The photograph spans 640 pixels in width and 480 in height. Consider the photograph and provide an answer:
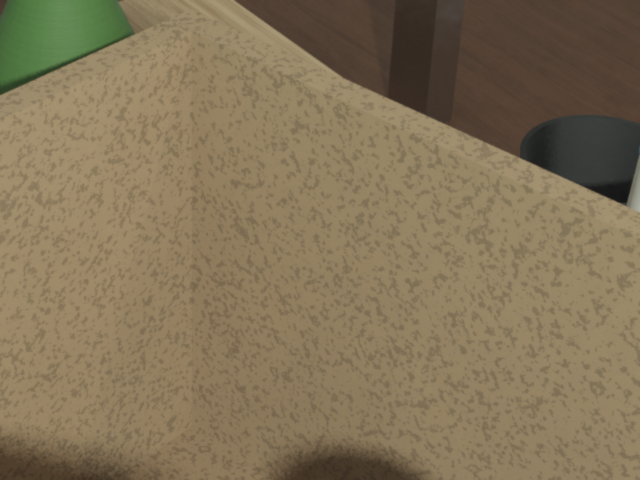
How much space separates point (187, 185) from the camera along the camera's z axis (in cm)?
66.5

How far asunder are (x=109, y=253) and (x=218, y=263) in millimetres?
57

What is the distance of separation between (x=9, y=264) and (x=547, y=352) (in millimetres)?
211

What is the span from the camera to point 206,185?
66.0 cm

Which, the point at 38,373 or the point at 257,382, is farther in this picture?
the point at 257,382

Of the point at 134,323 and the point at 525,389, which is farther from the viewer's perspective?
the point at 134,323

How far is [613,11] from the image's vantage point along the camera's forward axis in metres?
2.641

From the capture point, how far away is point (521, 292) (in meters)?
0.563

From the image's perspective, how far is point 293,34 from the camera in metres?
2.515

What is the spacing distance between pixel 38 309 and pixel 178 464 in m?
0.140

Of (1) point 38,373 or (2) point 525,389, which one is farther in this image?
(1) point 38,373

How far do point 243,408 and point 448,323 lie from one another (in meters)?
0.153

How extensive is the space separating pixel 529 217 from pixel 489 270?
0.109ft

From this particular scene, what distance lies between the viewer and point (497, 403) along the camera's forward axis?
1.958 ft

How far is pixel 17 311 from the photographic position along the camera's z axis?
611mm

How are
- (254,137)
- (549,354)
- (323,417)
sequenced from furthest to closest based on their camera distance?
(323,417)
(254,137)
(549,354)

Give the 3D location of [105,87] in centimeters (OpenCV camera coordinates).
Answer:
(-8.4, -6.0, 59.7)

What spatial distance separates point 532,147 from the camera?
80.0 cm

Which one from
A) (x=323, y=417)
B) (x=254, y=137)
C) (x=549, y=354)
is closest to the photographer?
(x=549, y=354)

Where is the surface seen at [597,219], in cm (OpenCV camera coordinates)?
(9.6, -0.7, 52.4)

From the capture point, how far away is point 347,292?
2.061 feet

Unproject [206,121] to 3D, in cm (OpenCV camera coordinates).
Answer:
(-4.8, -5.0, 64.2)

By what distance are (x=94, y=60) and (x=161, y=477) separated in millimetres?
219
